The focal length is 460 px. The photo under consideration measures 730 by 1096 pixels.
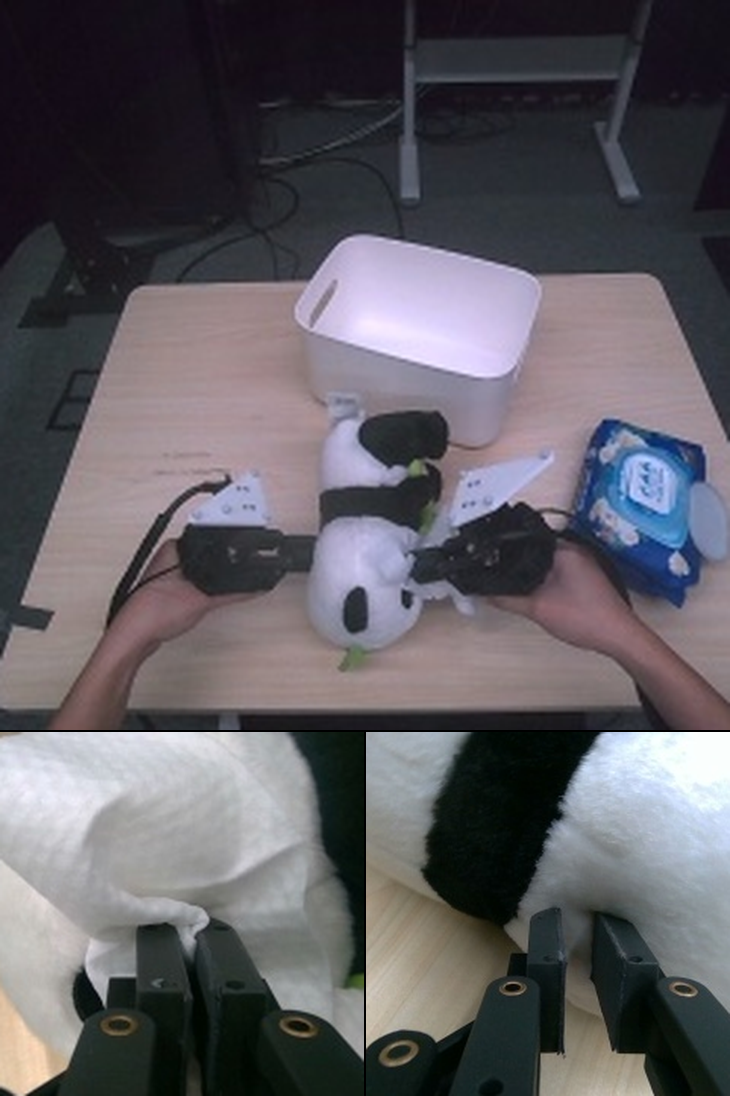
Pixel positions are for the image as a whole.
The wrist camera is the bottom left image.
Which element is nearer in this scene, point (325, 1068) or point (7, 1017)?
point (325, 1068)

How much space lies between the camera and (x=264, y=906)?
0.115 m

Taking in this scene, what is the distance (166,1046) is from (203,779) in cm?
6.0

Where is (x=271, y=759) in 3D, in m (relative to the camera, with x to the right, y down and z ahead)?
(0.022, -0.038, 0.116)

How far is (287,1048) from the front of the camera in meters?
0.064

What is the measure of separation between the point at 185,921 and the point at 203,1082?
37mm

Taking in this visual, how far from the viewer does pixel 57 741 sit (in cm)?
8.9

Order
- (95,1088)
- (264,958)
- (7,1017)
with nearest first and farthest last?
(95,1088)
(264,958)
(7,1017)

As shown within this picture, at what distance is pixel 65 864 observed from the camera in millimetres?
86

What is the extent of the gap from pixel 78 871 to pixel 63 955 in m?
0.035

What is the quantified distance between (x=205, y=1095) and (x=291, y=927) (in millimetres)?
53

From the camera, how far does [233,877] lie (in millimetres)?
107

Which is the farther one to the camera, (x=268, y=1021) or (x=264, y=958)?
(x=264, y=958)

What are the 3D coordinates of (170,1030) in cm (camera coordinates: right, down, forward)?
(-0.2, 1.9, 7.6)

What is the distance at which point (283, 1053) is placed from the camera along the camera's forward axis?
64mm

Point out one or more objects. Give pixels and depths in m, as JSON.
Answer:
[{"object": "white wet wipe", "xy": [143, 822], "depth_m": 0.095}]

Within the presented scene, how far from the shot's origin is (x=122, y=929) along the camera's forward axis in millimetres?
104

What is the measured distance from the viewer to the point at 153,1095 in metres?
0.060
